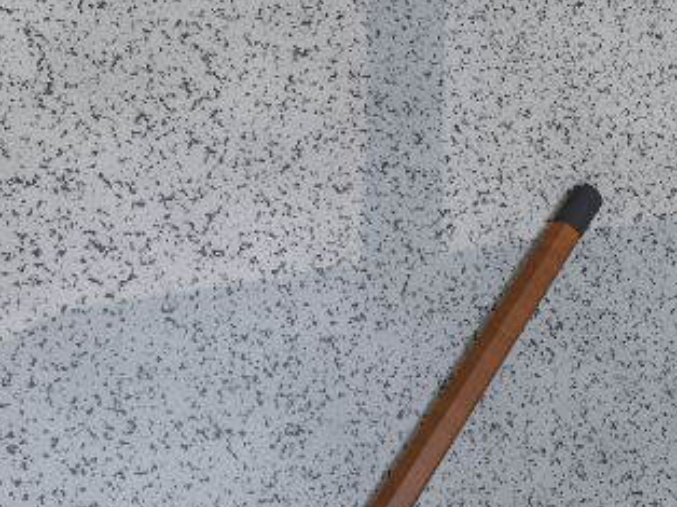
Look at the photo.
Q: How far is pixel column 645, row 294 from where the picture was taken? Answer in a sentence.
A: Along the camera's viewing axis, pixel column 645, row 294 is 239 mm out.
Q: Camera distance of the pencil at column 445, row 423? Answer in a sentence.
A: The distance between the lens and the pencil at column 445, row 423 is 208 mm.
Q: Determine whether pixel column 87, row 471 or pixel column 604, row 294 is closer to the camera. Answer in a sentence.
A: Between pixel column 604, row 294 and pixel column 87, row 471, the nearer to the camera turns out to be pixel column 87, row 471.
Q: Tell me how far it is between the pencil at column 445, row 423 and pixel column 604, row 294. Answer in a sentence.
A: The segment joining the pencil at column 445, row 423 and pixel column 604, row 294 has a length of 52 mm.
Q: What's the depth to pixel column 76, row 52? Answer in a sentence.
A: The camera sees pixel column 76, row 52 at a depth of 211 mm.
